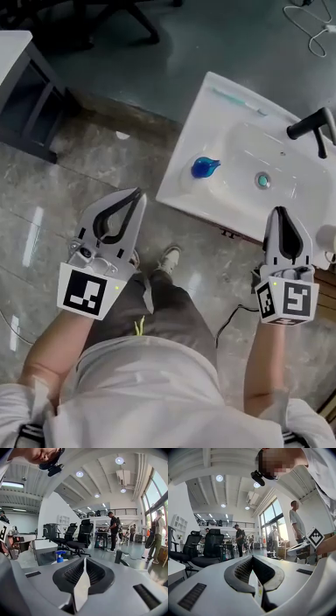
Input: Is the point at (90, 495) more than 10 feet from where the picture was taken? (yes/no)
Output: Yes
Input: Estimate the depth separation of the point at (64, 514) relative to the point at (55, 534). [feet] Roughly is fine. Say it as you would aloud.
Output: Five feet
Input: What's the difference between how far the point at (72, 489) is and how far the point at (114, 546) is from the camera in feet? Roughly is fine. Say it as you would aloud.
Output: Ten feet
